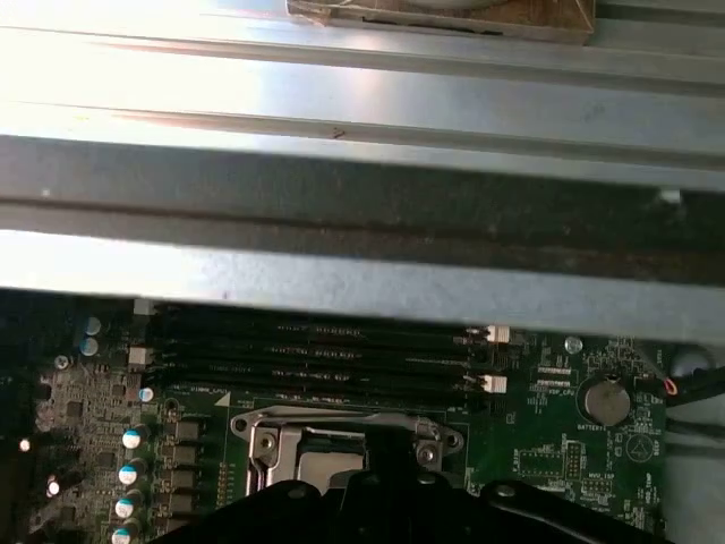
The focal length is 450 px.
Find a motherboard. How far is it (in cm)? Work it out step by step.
Location: (172, 408)
Endpoints: (34, 419), (663, 439)
Apparent span = sqrt((663 - 34)**2 + (439 - 419)**2) = 629 px
Physical span ~ 28.2 cm
Distance from the camera = focal length * physical span / apparent span = 450 * 28.2 / 629 = 20.2 cm
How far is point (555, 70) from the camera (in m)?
0.23
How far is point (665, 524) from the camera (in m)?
0.21
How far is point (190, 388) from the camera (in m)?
0.20
